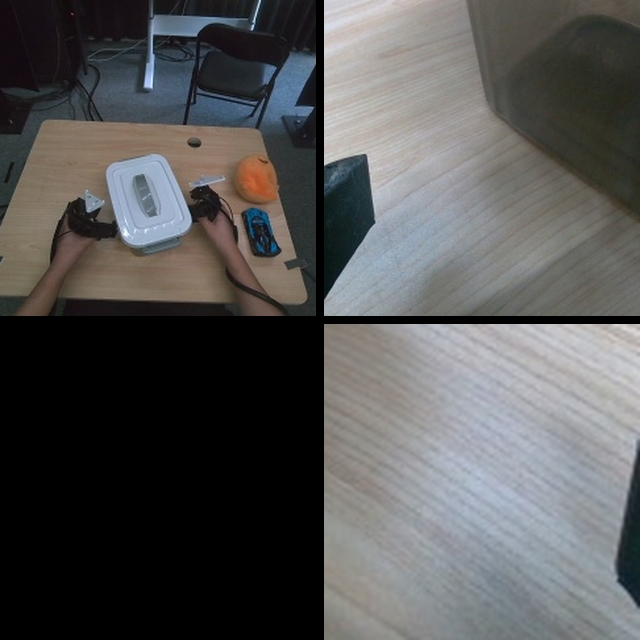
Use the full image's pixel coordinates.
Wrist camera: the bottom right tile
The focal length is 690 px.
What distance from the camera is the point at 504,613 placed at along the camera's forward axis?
127 mm

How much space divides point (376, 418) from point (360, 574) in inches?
1.30

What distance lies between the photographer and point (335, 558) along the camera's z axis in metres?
0.128

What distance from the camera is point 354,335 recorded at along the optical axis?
0.489 ft

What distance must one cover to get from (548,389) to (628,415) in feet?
0.052

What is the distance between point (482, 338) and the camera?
0.151 metres

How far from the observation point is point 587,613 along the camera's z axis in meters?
0.129

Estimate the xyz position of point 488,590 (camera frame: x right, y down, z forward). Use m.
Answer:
(0.000, 0.019, 0.128)

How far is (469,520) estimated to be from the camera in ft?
0.439

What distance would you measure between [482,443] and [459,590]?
0.030 m

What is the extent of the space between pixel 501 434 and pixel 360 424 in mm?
28

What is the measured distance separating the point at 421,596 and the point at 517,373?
0.168 ft

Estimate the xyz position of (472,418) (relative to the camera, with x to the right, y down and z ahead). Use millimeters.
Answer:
(-2, -13, 143)

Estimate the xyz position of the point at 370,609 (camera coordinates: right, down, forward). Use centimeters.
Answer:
(-2.0, 2.3, 12.5)

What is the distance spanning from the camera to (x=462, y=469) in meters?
0.138

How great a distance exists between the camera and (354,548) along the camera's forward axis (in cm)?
12.9

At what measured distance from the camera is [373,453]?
138mm

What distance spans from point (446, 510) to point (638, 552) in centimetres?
4.1
